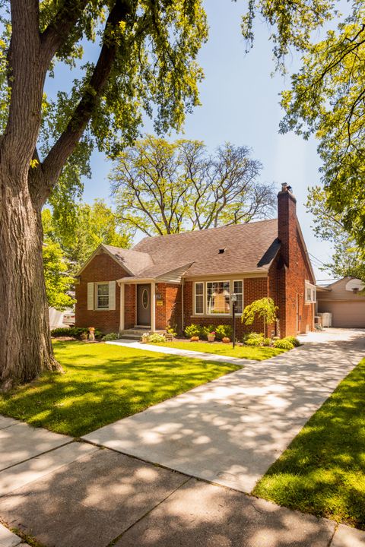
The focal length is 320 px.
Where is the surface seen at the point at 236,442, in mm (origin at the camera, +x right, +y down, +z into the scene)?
(693, 2156, 4027)

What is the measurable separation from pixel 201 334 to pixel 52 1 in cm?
1305

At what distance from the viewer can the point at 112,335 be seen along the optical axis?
15.6 meters

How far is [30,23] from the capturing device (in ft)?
20.7

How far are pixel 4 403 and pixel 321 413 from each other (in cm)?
530

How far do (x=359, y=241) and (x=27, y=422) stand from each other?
935 cm

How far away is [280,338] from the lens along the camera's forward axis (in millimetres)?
14656

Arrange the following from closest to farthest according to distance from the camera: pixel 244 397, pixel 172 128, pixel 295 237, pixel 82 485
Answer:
pixel 82 485 < pixel 244 397 < pixel 172 128 < pixel 295 237

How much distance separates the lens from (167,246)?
20.3m

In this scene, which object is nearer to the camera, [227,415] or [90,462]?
[90,462]

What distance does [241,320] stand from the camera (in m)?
14.3

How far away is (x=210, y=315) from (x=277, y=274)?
12.5ft

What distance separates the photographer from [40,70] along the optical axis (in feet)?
21.0

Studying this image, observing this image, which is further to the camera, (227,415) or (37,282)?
(37,282)

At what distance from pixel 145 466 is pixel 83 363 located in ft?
20.3

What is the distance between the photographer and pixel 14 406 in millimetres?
5301

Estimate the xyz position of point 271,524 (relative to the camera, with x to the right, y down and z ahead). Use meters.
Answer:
(0.70, 1.96, 2.46)

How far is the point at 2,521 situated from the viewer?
2500 millimetres

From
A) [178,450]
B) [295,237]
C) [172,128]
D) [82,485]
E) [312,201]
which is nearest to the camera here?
[82,485]

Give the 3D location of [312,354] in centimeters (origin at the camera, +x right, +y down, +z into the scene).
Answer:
(462, 287, 1120)

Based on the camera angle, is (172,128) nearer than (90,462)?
No

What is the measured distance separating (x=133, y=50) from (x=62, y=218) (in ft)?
17.9

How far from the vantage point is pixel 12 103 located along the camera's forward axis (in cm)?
618
